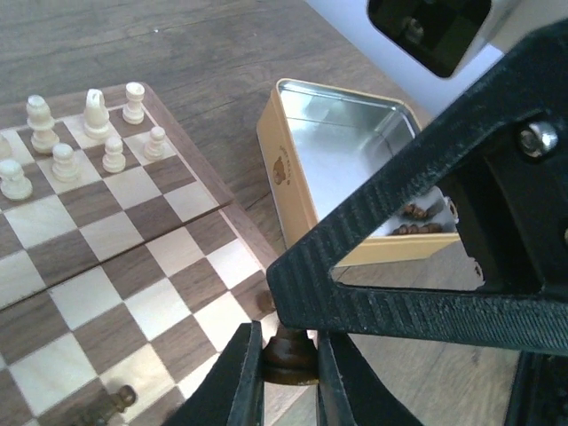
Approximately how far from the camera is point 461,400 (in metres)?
0.305

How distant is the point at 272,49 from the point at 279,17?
0.298 feet

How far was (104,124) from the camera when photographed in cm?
25.9

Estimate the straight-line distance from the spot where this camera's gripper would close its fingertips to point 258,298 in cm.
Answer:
16.0

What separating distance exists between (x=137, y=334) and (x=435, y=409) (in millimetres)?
248

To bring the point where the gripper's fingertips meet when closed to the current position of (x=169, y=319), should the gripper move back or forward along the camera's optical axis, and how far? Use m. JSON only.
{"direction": "forward", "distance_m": 0.125}

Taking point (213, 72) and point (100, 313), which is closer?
point (100, 313)

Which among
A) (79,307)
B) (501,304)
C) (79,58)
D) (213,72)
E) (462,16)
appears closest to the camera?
(501,304)

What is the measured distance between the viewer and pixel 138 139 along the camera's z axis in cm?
27.9

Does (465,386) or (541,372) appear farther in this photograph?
(541,372)

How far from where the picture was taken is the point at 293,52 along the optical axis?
0.486 m

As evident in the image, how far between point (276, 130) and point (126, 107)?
0.430ft

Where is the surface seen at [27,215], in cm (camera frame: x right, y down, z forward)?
(-16.5, 0.0, 21.7)

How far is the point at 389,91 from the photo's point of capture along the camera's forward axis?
0.541 metres

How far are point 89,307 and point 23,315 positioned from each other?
3.2 centimetres

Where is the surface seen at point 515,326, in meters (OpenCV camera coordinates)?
(0.043, 0.021, 0.065)

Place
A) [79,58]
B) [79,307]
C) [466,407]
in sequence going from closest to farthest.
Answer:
[79,307] < [466,407] < [79,58]

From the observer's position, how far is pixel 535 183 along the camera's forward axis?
0.069m

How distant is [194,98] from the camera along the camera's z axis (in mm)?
364

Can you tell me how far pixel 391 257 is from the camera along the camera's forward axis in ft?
1.116

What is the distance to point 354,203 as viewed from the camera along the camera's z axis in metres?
0.077

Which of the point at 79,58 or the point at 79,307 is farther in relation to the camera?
the point at 79,58

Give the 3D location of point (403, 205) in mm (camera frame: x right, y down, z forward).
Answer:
(25, -2, 74)

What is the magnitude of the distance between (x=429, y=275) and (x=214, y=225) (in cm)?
23.7

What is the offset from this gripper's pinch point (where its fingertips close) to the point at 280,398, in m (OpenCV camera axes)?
(-0.002, -0.005, -0.038)

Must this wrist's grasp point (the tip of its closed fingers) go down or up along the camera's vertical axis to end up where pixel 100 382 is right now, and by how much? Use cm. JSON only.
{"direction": "down", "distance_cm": 5.7}
